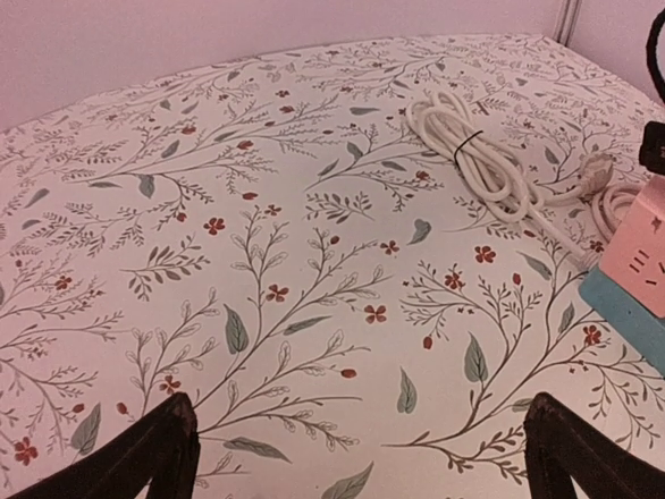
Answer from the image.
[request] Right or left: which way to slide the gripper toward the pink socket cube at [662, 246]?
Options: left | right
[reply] right
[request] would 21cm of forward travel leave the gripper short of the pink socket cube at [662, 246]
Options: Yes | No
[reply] No
